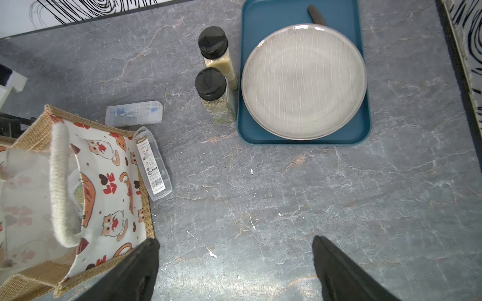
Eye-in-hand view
breadth of the pale round plate near (303, 82) = 205 millimetres
more distant: the canvas bag near (121, 224) or the label near (149, 163) = the label
measured distance the label near (149, 163) to the blue tray near (266, 15) = 370 millimetres
